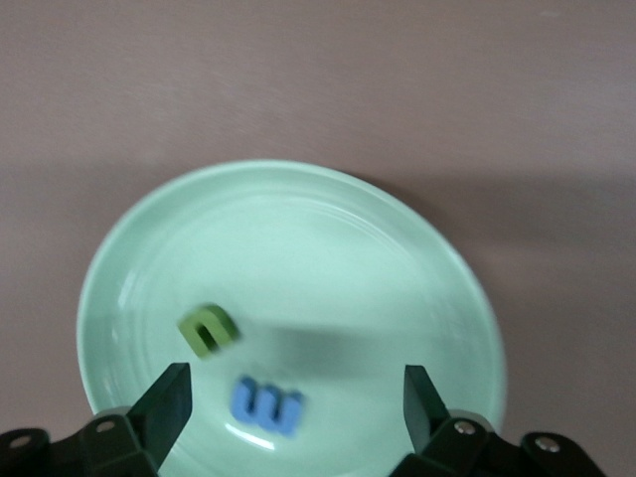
the green plate at x=341, y=287 left/right of gripper: right
the green plate at x=341, y=287 distance from lens: 18.6 cm
